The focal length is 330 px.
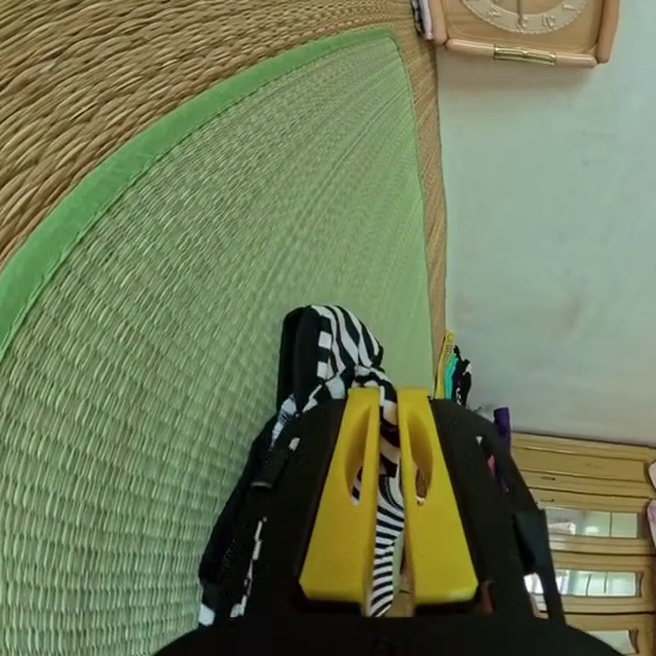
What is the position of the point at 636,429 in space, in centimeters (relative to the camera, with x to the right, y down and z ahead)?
(201.6, 56.7, 146.1)

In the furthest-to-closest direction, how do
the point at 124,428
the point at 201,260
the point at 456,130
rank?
the point at 456,130 → the point at 201,260 → the point at 124,428

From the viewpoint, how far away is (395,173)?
488 millimetres

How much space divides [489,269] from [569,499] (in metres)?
1.67

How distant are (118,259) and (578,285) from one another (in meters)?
1.32

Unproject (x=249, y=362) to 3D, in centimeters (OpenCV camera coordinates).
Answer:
(-5.0, 2.0, 20.6)

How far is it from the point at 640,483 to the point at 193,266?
266.4cm

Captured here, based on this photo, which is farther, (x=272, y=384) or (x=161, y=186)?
(x=272, y=384)

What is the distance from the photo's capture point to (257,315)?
215mm

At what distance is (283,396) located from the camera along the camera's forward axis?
0.759 feet

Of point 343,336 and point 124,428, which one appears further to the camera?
point 343,336

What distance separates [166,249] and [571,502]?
2.39 metres

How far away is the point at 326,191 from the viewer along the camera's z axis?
298 millimetres

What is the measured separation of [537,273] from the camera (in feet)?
3.38

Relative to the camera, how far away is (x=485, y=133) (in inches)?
29.98

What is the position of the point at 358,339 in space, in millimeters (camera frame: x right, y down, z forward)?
(31, 11, 335)

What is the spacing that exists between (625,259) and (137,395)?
51.27 inches

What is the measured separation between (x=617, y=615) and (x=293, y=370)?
2.54 metres

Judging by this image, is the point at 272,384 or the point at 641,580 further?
the point at 641,580

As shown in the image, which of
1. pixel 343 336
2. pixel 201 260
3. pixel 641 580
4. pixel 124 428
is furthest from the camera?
pixel 641 580

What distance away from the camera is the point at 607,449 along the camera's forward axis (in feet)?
5.35

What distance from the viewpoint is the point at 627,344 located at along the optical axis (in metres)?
1.06

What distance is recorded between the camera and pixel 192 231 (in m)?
0.16
